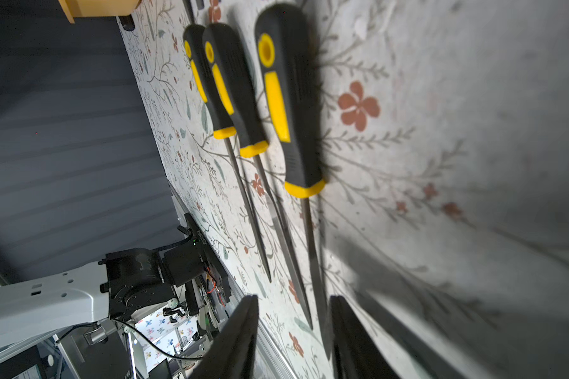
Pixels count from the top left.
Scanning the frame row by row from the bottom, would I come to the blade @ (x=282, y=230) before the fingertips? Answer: no
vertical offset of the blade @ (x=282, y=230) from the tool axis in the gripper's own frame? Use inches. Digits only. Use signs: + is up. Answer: 0.3
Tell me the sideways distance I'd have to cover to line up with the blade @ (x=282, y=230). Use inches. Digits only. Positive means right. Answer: -0.3
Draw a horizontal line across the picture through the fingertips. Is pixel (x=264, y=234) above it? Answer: yes
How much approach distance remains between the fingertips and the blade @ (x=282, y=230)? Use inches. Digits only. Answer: 1.6
